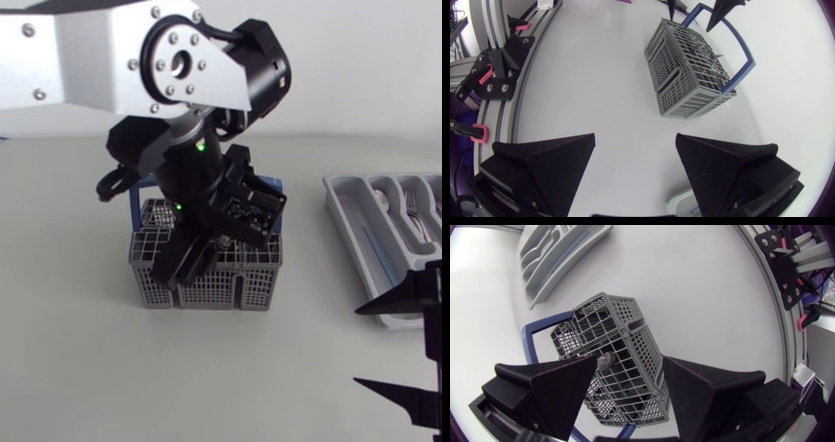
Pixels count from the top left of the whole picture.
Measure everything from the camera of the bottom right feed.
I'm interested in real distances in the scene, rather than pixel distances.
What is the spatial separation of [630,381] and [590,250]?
1.023 ft

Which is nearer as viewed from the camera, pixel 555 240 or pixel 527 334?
pixel 527 334

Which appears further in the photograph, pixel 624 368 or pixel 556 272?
pixel 556 272

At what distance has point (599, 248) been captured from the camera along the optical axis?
11.52 inches

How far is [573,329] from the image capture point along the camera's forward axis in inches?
7.76

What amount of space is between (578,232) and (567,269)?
0.110 meters

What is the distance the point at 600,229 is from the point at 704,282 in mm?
282

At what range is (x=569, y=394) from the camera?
0.215ft

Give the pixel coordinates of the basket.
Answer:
(624, 328)

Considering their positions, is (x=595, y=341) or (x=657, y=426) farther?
(x=657, y=426)

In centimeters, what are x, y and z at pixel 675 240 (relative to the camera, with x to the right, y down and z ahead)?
(8.1, -17.0, 23.7)

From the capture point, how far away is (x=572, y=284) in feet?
1.095

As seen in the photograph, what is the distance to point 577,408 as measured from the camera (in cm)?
7.2

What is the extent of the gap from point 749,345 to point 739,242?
0.730ft

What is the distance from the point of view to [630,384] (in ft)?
0.603

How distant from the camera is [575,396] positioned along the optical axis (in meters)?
0.071

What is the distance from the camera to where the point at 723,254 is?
210 millimetres

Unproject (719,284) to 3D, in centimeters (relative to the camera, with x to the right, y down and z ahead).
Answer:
(16.1, -7.6, 22.5)
